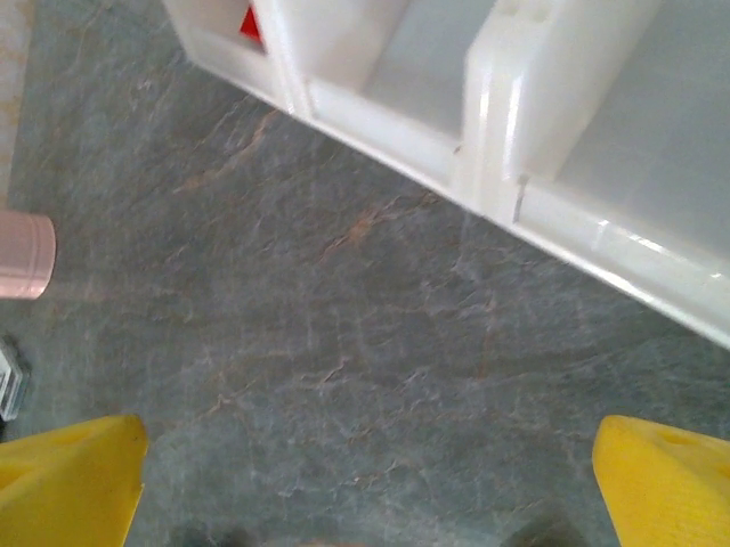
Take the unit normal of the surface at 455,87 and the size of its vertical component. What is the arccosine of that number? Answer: 1 deg.
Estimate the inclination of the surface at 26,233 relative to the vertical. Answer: 3 deg.
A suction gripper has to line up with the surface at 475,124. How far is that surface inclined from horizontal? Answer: 52 deg.
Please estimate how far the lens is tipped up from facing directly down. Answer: 34 deg.
